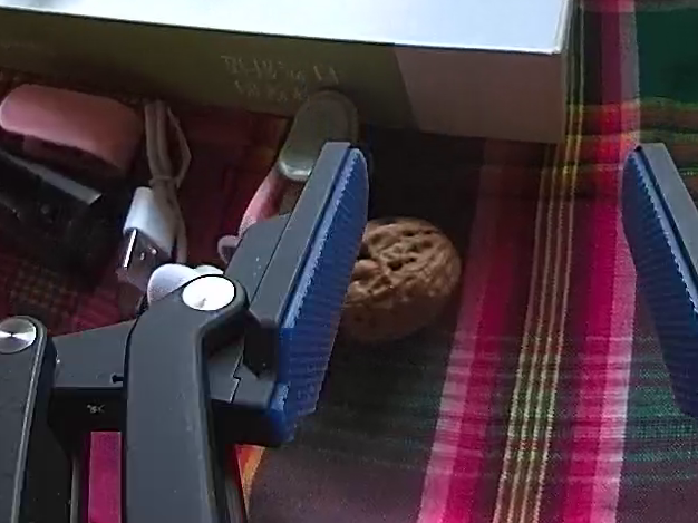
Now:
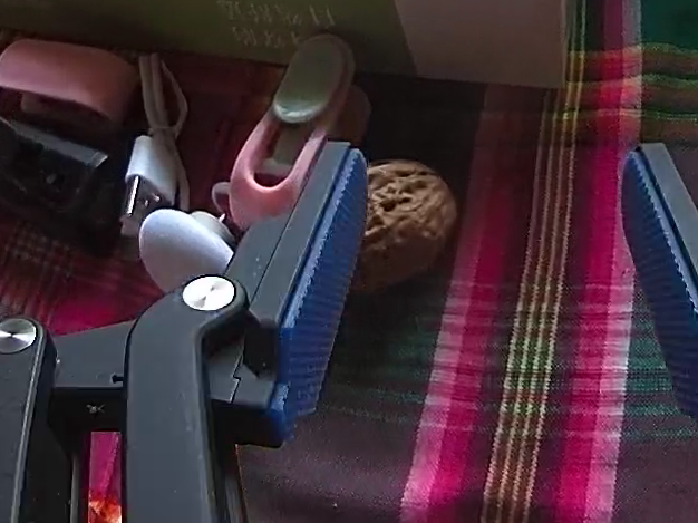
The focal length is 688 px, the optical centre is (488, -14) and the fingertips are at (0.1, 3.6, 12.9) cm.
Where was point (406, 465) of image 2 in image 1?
[414, 509]
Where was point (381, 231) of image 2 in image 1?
[389, 290]
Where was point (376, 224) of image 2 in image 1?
[385, 283]
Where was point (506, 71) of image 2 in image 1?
[507, 127]
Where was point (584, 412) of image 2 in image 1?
[585, 458]
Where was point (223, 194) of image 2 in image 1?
[230, 247]
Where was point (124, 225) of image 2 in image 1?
[121, 270]
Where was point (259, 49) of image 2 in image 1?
[261, 102]
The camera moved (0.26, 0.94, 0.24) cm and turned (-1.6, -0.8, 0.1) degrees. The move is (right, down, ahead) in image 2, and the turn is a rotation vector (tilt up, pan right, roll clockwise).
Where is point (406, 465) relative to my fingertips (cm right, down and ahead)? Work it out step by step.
In image 1: (414, 509)
Lens distortion: too large to triangulate
Depth by eye ≈ 10.9 cm
Right of the camera ≈ -1.6 cm
Down from the camera ≈ 9.3 cm
Offset = (right, down, depth) - fingertips = (-1.6, 9.3, 10.9) - (0.1, 3.6, 12.9) = (-1.7, 5.7, -2.0) cm
Would closing now pinch that exact spot? no
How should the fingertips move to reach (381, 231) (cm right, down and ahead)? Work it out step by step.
In image 1: (389, 290)
Lens distortion: too large to triangulate
Depth by eye ≈ 12.4 cm
Right of the camera ≈ -2.0 cm
Down from the camera ≈ 4.7 cm
Offset = (right, down, depth) - fingertips = (-2.0, 4.7, 12.4) - (0.1, 3.6, 12.9) = (-2.1, 1.1, -0.5) cm
Would closing now pinch that exact spot? maybe
